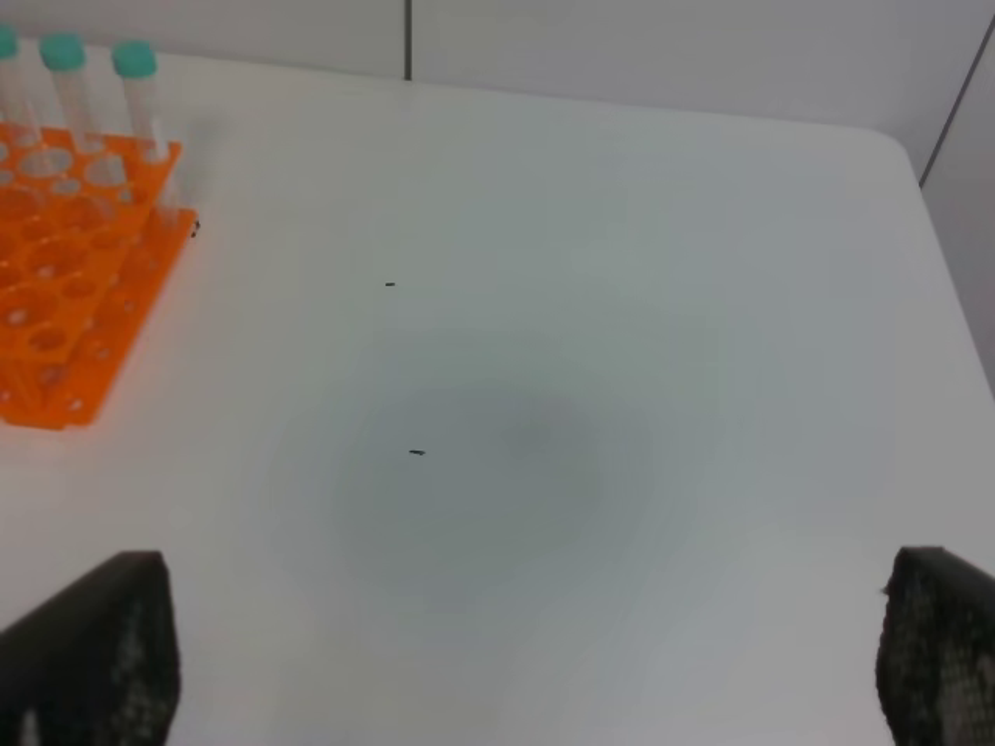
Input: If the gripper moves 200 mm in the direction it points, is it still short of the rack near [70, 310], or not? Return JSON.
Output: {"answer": true}
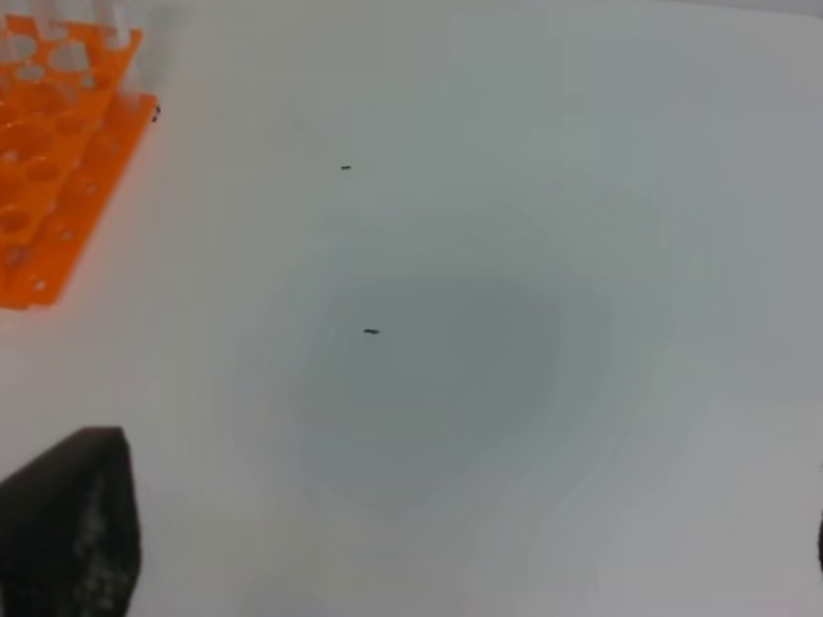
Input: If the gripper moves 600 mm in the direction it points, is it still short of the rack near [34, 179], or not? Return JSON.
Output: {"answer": false}
